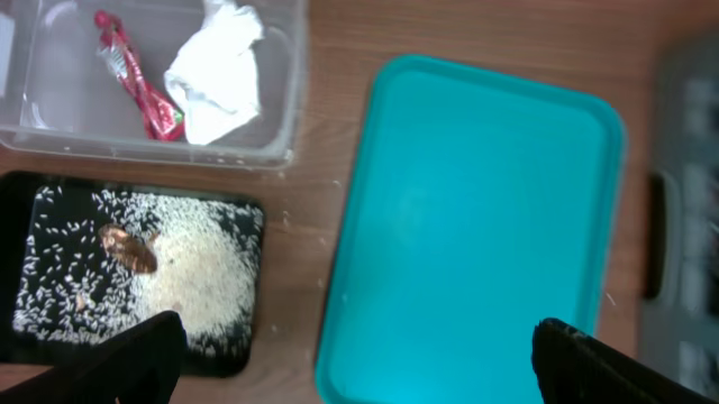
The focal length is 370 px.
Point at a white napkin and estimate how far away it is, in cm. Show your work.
Position in the image: (210, 74)
Edge pixels: (166, 70), (256, 73)
Span in pixels = √((256 − 166)² + (73 − 70)²) = 90 px
Physical span ≈ 8.9 cm
Distance = focal length × physical span ÷ span in pixels = 370 × 8.9 ÷ 90 = 36.6 cm
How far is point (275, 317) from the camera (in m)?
0.41
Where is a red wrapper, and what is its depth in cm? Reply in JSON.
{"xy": [163, 119], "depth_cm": 38.5}
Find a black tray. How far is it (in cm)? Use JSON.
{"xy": [24, 349], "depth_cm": 38.2}
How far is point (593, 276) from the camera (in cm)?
42.2
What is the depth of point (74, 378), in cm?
6.0
